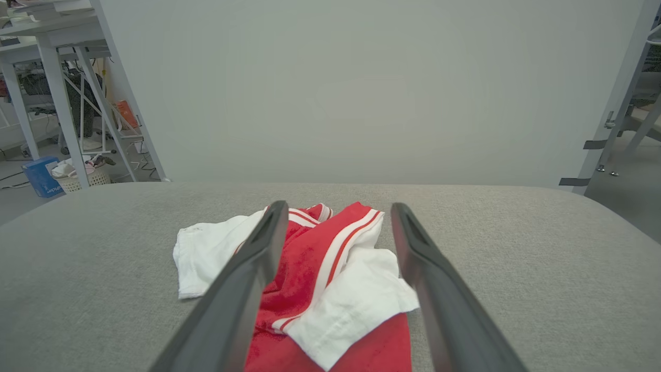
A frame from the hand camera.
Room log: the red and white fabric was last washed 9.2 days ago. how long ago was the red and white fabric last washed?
9.2 days ago
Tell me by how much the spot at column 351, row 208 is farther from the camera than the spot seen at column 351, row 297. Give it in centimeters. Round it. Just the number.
10
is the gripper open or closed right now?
Open
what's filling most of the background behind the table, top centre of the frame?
It's a plain, pale white-grey panel.
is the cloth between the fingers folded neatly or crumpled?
It's crumpled in a loose heap.
